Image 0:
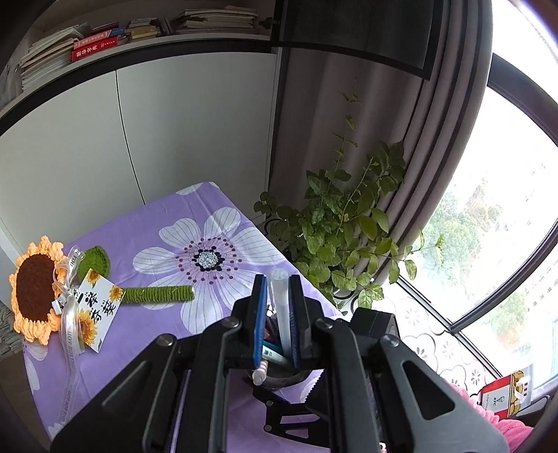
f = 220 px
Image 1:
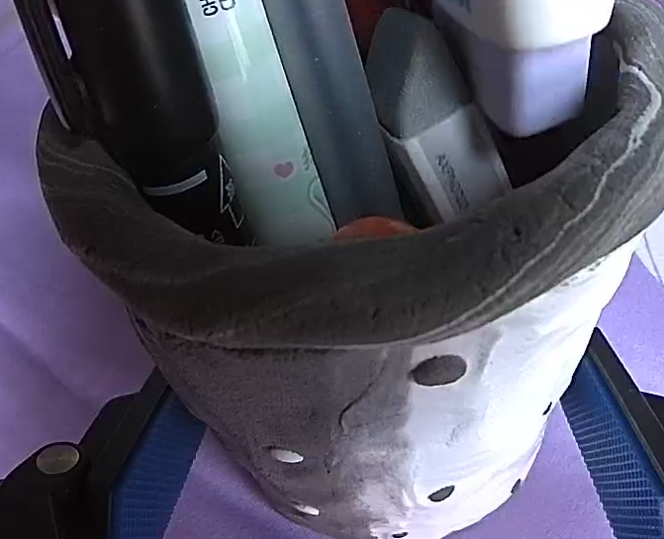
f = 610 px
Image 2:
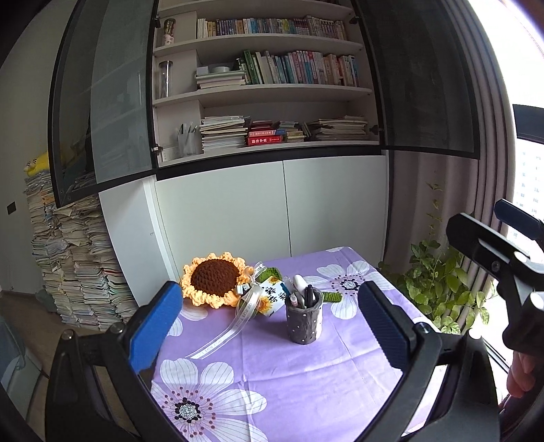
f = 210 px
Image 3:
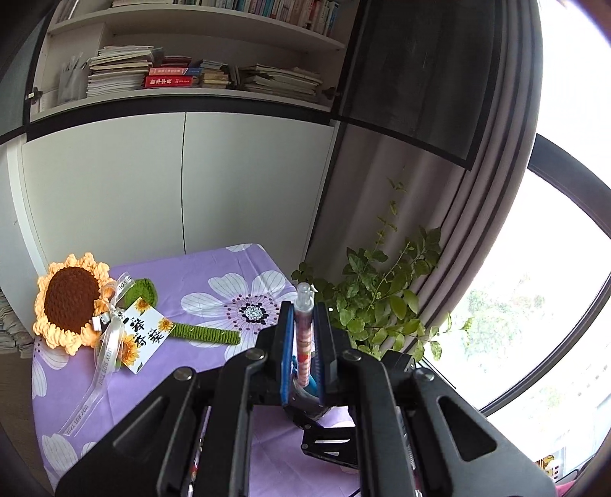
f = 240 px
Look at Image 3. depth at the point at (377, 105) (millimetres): 625
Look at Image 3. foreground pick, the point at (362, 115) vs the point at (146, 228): point at (146, 228)
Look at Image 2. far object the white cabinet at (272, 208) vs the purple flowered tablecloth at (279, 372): white cabinet
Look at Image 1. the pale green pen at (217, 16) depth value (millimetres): 64
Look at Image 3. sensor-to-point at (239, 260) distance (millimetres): 528
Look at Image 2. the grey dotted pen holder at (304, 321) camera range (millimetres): 342
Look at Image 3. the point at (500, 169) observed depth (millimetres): 435
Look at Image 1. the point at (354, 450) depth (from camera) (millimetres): 75
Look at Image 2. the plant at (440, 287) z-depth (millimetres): 573
